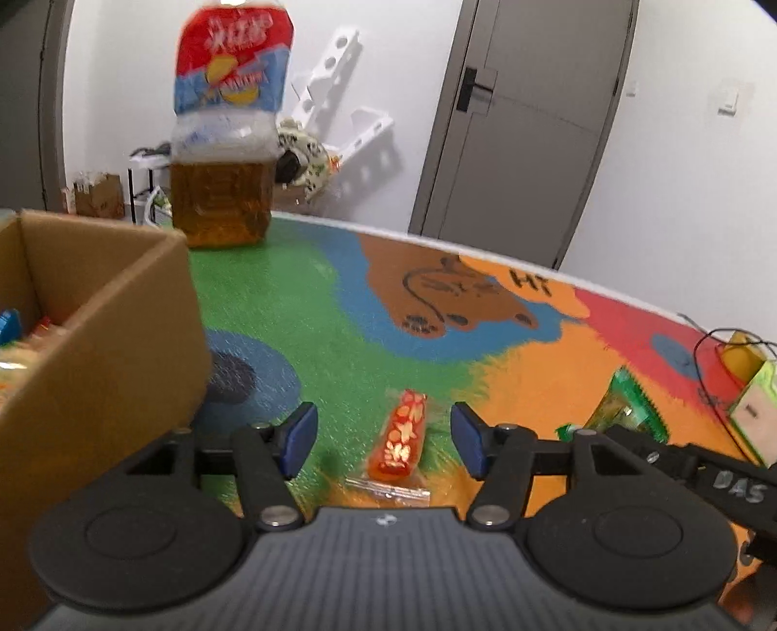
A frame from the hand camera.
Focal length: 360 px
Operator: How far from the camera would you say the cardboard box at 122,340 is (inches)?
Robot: The depth is 3.7 inches.
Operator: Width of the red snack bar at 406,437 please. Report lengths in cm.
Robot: Roughly 1.9 centimetres.
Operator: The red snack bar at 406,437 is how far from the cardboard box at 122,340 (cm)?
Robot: Just about 12.1 centimetres.
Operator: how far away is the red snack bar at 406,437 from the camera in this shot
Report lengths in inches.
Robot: Estimated at 6.1 inches.
